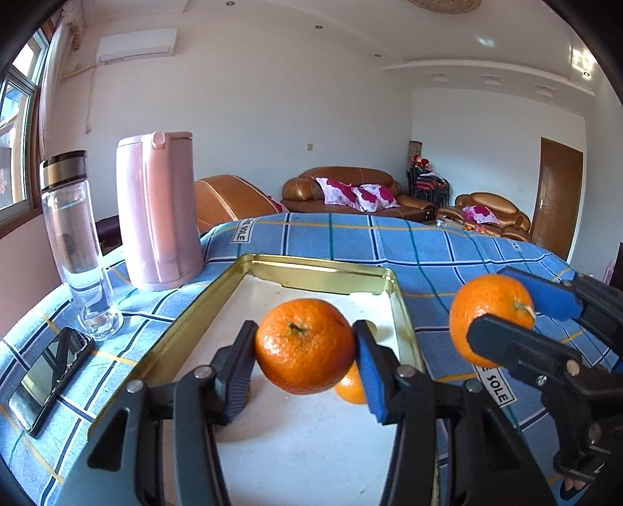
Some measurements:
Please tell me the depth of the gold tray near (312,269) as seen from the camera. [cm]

Around 30.4 cm.

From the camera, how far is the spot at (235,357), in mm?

It's 86 mm away.

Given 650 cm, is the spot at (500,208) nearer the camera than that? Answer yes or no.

yes

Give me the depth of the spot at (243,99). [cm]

Around 201.1 cm.

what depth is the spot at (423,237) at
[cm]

41.0 cm, roughly.

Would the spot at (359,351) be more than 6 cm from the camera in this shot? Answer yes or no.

yes

